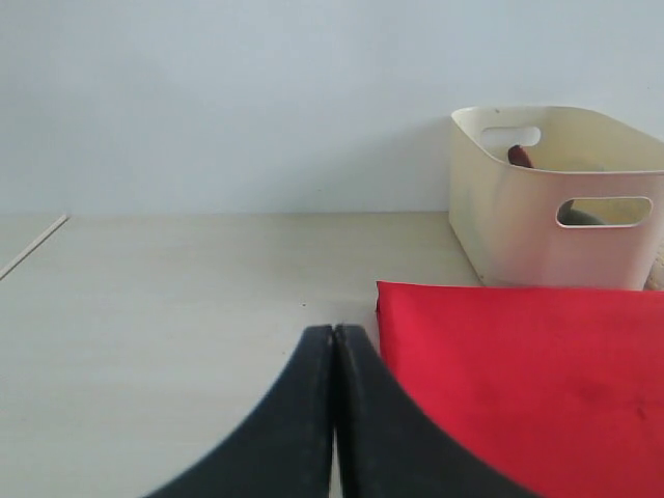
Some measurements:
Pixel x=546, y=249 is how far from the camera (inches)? ~18.8 inches
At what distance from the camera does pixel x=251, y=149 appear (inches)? ~26.2 inches
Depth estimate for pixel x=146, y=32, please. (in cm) ~60.2 centimeters
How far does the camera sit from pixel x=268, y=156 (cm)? ~66.8 centimeters
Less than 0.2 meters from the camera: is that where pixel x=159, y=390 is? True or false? false
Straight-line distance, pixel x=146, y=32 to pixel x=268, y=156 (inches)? ~7.9 inches
